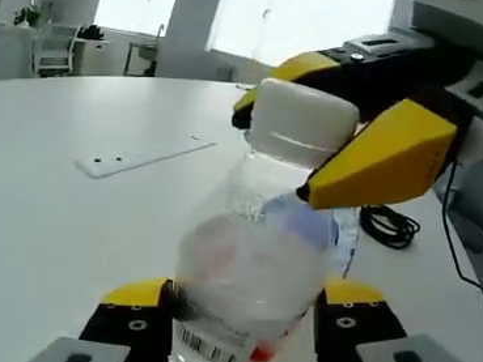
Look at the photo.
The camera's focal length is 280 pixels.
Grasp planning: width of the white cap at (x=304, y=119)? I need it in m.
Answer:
It's about 0.027 metres across.
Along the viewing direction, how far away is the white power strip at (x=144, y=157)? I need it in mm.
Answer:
402 millimetres, roughly.
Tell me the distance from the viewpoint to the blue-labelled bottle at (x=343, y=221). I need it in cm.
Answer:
It's about 36.4 centimetres away.
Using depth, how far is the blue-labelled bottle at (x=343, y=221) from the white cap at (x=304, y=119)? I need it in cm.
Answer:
Looks like 33.3 centimetres.
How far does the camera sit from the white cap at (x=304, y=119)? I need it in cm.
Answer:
Approximately 7.2 centimetres.
